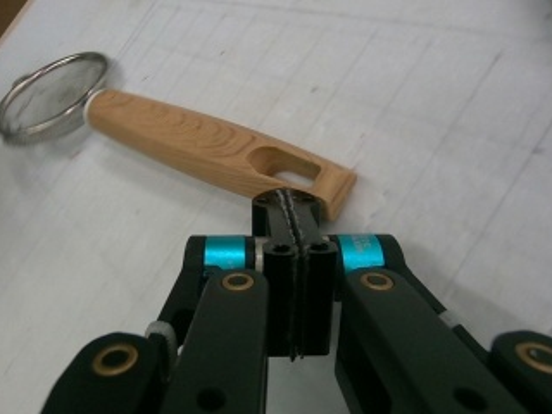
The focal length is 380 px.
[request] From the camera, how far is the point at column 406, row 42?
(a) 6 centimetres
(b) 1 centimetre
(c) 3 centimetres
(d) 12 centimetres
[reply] (d)
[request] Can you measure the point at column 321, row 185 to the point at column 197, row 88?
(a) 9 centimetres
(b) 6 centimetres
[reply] (a)
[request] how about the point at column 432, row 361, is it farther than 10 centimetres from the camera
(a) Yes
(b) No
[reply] (b)
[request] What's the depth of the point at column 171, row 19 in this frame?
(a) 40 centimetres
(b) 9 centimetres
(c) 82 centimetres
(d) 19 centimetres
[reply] (d)
